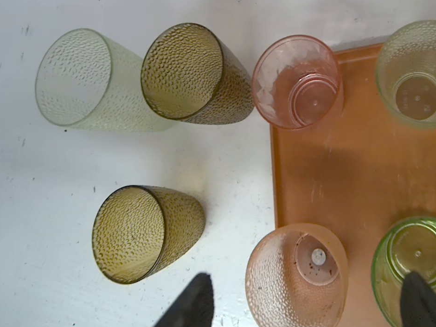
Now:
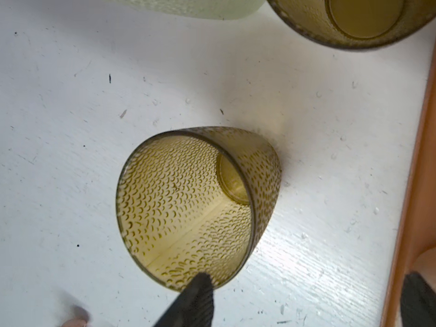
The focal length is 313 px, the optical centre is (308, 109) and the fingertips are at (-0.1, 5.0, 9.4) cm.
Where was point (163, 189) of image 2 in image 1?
[123, 238]
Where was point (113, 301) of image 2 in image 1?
out of view
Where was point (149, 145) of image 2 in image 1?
[110, 202]
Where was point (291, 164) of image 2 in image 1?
[211, 209]
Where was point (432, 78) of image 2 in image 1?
[273, 128]
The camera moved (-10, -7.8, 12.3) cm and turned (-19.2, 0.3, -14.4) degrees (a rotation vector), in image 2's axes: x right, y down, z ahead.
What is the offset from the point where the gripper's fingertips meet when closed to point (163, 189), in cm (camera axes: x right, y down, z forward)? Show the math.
Match in image 1: (123, 238)
Lens distortion: small
With the camera's turn undone = (123, 238) rotated by (19.2, -0.3, 14.4) degrees = (118, 81)
Shift in y = 81 - 189 = -108 px
Pixels from centre = 81 - 109 = -28 px
Depth = (focal length * move down - pixels from centre * move ahead) / shift = (313 * (-7.8) - (-28) * 12.3) / (-108) = (-2441.4 - (-344.4)) / (-108) = -2097 / (-108) = 19.4 cm
Right of the camera ~ -9.0 cm
Down from the camera ~ 4.7 cm
Offset = (right, down, depth) - fingertips = (-9.0, 4.7, 19.4) - (-0.1, 5.0, 9.4) = (-8.9, -0.3, 10.0) cm
If I closed now, would that point be between the fingertips? no
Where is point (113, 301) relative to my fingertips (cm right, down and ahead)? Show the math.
Match in image 1: out of view, so can't triangulate
Estimated depth ~ 25.8 cm
Right of the camera ~ -16.1 cm
Down from the camera ~ 14.9 cm
Offset = (right, down, depth) - fingertips = (-16.1, 14.9, 25.8) - (-0.1, 5.0, 9.4) = (-16.0, 9.9, 16.4) cm
If I closed now, would that point be between the fingertips? no
